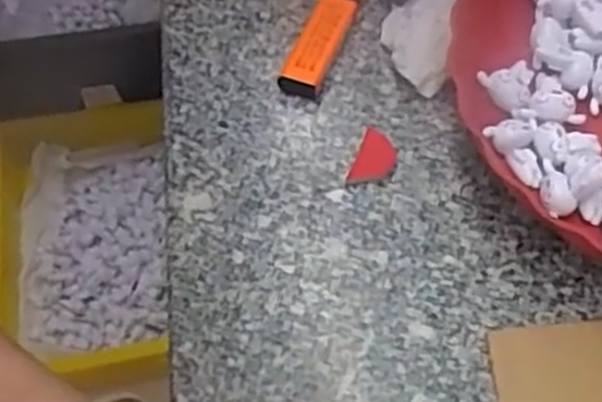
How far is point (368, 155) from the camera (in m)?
0.444
